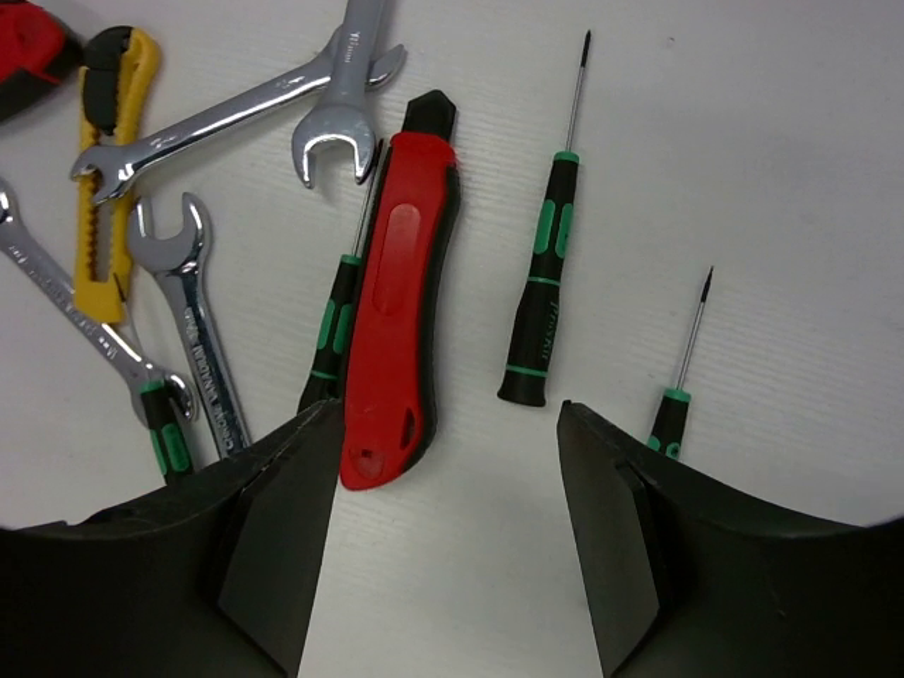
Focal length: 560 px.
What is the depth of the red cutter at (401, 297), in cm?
22.1
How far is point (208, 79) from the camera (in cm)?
23.9
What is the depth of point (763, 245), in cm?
20.9
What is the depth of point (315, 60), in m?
0.228
